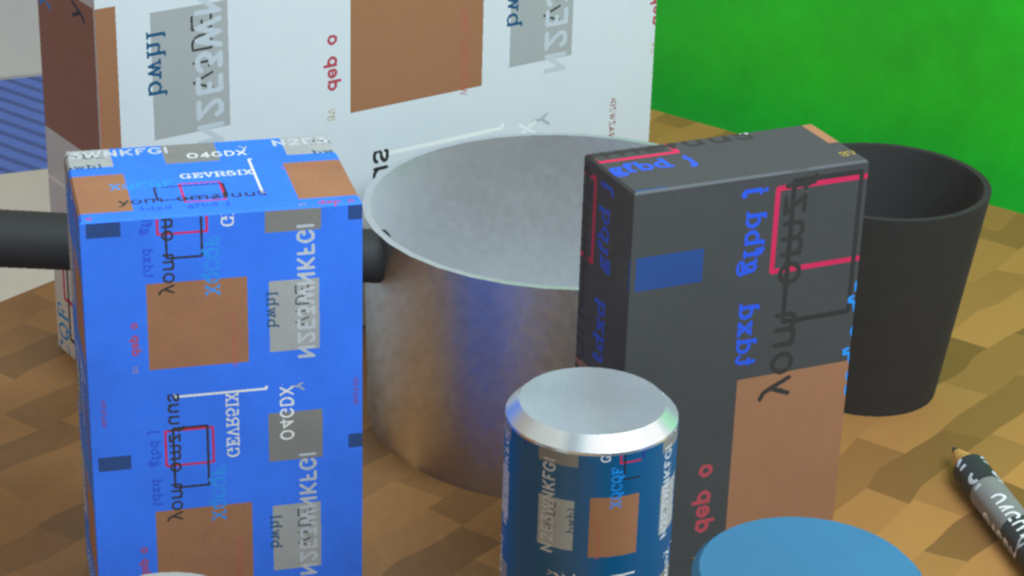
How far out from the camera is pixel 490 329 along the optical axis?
868 mm

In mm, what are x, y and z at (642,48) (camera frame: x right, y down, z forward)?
(63, -115, 1080)

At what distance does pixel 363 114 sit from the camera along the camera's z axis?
39.21 inches

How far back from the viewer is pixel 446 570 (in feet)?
2.78

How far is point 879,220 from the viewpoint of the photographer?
0.92 meters

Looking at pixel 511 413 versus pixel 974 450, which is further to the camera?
pixel 974 450

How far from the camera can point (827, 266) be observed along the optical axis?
75.4 cm

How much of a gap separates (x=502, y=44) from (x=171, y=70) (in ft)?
0.56

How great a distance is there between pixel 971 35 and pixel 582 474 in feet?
2.11

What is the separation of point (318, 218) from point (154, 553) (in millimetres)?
134

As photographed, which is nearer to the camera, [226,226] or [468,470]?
[226,226]

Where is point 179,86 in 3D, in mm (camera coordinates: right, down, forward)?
(-138, -84, 935)

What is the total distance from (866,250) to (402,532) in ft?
0.74

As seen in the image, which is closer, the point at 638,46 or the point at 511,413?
the point at 511,413

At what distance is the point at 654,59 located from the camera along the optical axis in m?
1.37

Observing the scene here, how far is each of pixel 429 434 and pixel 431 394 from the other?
1.9 centimetres

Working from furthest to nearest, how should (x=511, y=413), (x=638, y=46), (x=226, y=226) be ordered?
(x=638, y=46) → (x=226, y=226) → (x=511, y=413)

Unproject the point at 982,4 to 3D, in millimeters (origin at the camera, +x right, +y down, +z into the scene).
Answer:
(256, -154, 1224)

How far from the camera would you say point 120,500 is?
76.3cm

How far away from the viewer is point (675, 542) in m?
0.78

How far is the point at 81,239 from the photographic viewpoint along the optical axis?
0.72m

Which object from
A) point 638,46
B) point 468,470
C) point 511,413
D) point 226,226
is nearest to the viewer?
point 511,413

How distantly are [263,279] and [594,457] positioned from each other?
143 mm
